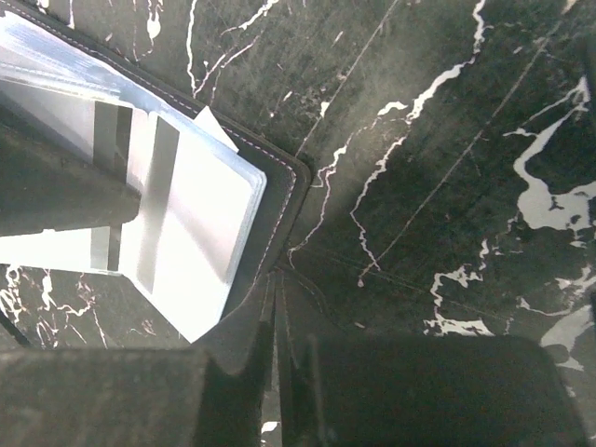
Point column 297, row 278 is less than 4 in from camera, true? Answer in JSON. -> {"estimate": false}
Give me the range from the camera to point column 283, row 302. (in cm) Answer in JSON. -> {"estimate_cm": 10.7}
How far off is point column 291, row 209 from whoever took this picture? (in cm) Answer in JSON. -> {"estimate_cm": 13.3}
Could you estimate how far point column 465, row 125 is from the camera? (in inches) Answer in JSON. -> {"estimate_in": 4.1}
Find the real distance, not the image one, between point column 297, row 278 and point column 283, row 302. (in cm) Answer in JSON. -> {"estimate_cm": 4.5}
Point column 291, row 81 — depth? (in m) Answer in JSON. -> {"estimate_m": 0.122}
